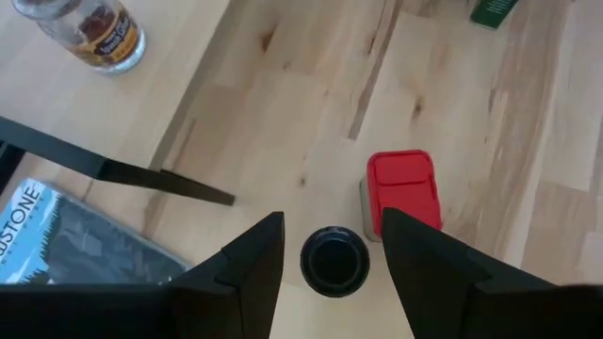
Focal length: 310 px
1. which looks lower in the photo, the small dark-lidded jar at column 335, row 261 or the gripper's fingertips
The small dark-lidded jar at column 335, row 261.
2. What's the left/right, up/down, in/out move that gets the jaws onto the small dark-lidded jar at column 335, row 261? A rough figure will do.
0.01 meters to the right, then 0.06 meters down, then 0.06 meters forward.
